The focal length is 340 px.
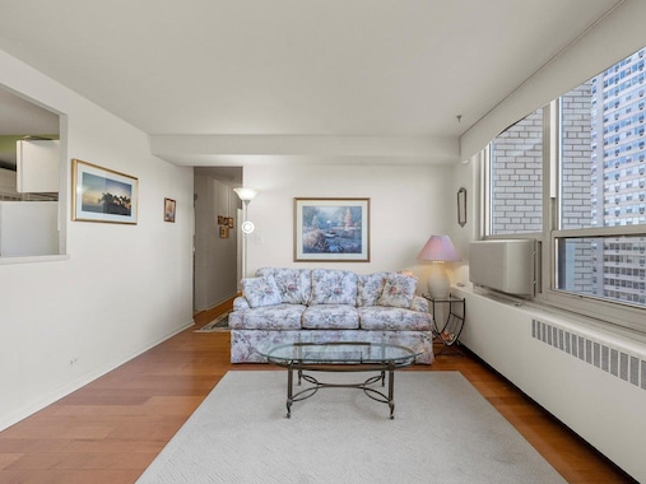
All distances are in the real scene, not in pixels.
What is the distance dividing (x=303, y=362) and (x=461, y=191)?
2929 mm

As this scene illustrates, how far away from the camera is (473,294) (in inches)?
135

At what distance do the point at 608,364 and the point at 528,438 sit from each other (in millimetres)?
716

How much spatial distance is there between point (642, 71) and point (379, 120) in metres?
2.11

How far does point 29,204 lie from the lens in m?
3.06

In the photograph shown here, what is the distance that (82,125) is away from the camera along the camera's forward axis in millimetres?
3145

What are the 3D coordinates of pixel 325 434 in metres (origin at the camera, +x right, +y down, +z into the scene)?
(0.02, 1.23, 2.12)

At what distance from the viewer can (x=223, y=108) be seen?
10.9ft

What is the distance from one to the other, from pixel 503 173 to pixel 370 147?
153cm

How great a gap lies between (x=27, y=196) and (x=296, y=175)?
3.00 metres

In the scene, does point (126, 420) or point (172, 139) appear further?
point (172, 139)

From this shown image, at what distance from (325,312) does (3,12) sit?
3156 mm

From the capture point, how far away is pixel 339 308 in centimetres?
369

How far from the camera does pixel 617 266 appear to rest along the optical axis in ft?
6.33

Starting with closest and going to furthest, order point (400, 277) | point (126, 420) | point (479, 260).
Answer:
1. point (126, 420)
2. point (479, 260)
3. point (400, 277)

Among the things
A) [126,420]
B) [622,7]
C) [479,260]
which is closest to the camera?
[622,7]

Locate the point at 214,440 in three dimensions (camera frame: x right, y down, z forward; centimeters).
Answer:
(-66, 123, 211)

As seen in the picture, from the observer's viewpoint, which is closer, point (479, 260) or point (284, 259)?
point (479, 260)

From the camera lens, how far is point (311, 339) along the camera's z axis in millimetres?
3433

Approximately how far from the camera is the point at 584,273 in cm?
220

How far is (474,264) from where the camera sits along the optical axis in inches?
135

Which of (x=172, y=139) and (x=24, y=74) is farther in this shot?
(x=172, y=139)

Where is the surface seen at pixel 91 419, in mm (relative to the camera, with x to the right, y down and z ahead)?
(-1599, 1237, 2418)
